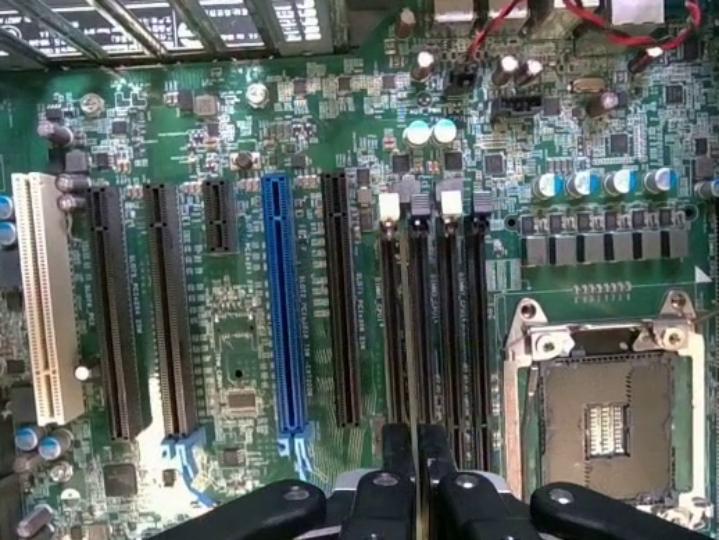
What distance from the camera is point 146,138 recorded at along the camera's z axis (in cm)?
19.8

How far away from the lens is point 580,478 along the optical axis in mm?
200

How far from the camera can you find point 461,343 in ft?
0.647

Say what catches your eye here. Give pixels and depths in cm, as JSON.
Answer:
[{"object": "bare CPU socket", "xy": [608, 414], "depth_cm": 20.0}]

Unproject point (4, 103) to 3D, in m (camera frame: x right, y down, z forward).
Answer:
(-0.126, -0.059, 0.196)

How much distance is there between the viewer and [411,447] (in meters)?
0.139

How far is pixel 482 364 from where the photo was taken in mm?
197

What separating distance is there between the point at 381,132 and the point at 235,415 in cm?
11.6

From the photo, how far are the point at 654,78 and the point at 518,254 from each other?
81 millimetres

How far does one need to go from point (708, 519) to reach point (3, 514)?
0.851 feet

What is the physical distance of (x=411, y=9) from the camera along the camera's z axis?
0.194 metres

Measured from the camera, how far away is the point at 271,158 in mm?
198

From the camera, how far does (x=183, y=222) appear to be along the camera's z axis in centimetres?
19.9

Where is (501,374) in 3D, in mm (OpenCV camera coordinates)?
(53, 39, 199)

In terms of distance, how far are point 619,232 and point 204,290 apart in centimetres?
15.1
